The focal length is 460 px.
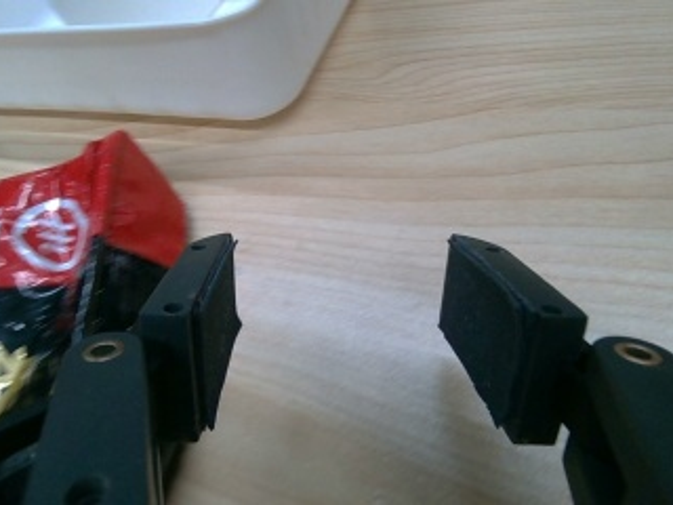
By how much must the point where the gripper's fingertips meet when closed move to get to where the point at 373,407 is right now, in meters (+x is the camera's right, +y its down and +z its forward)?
(0.010, 0.034, 0.007)

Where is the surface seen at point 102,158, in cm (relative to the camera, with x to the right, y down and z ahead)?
(-7.7, -3.1, 14.5)

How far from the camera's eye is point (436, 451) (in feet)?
0.367

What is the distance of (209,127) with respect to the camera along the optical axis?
196 millimetres

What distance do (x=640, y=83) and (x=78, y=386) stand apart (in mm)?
194

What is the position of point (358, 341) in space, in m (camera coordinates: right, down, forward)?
(0.006, 0.025, 0.130)

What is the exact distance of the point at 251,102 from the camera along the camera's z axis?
0.167m

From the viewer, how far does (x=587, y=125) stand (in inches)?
6.32

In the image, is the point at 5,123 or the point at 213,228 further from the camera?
the point at 5,123

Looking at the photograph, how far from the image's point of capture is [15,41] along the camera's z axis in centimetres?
16.7

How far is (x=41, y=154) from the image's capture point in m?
0.211

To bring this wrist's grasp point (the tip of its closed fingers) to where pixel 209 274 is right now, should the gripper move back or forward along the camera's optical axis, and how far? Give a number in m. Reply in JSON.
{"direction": "back", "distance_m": 0.030}

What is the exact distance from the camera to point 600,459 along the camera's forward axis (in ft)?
0.218

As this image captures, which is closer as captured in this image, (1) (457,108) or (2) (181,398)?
(2) (181,398)

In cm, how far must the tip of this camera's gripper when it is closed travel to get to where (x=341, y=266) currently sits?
3.2

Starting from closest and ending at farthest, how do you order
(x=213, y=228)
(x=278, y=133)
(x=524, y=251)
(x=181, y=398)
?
(x=181, y=398), (x=524, y=251), (x=213, y=228), (x=278, y=133)

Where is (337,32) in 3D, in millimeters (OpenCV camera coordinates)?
(0, -106, 220)

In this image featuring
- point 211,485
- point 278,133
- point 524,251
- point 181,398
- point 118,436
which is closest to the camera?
point 118,436

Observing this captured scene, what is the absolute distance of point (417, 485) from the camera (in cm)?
10.8

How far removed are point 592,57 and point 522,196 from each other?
2.91 inches

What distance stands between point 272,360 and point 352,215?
5.5 centimetres

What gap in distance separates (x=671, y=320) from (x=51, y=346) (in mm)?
166

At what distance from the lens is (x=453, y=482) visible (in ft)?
0.353

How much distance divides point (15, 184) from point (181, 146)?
0.216 ft

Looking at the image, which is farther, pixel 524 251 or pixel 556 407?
pixel 524 251

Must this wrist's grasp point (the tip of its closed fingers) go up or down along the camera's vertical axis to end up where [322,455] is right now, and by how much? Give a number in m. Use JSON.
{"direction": "down", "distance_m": 0.045}

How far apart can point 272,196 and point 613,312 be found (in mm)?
110
